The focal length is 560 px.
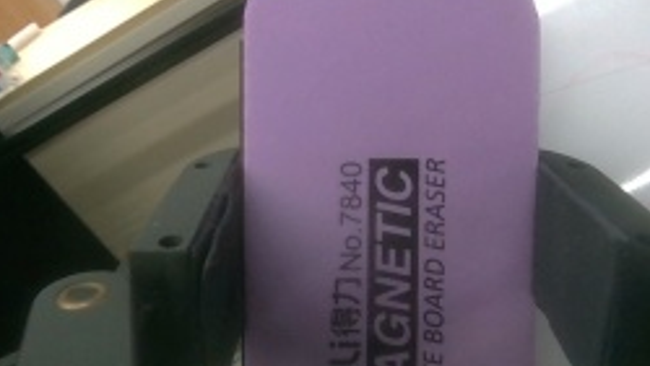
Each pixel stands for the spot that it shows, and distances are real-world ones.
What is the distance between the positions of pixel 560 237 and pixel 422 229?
2.1cm

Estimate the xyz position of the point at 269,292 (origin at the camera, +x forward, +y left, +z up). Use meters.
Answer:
(0.094, 0.009, -0.018)

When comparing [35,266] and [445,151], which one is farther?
[35,266]

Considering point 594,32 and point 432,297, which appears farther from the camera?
point 594,32

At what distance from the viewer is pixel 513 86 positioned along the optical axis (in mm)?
91

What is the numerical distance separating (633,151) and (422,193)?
0.061 m

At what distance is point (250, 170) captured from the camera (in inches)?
3.68

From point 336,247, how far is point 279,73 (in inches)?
1.19

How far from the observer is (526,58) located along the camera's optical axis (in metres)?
0.091

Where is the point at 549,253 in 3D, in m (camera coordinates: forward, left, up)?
(0.087, -0.035, -0.011)

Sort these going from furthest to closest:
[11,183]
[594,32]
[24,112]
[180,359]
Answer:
[24,112], [11,183], [594,32], [180,359]

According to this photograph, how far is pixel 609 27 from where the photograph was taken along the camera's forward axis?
0.123m

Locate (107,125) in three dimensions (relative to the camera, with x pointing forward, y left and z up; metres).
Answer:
(1.361, 0.526, 0.140)

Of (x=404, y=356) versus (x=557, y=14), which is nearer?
(x=404, y=356)

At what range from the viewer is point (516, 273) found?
93 millimetres

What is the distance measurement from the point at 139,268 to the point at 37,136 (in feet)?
3.572

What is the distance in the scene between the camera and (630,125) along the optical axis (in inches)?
4.84

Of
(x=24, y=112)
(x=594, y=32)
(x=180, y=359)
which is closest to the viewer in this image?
(x=180, y=359)

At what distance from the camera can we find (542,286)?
0.090 metres

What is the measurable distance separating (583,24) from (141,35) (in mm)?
1306

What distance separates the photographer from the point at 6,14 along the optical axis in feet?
16.672

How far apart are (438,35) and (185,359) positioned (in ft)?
0.204

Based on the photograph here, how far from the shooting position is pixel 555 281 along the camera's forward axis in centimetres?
8.6
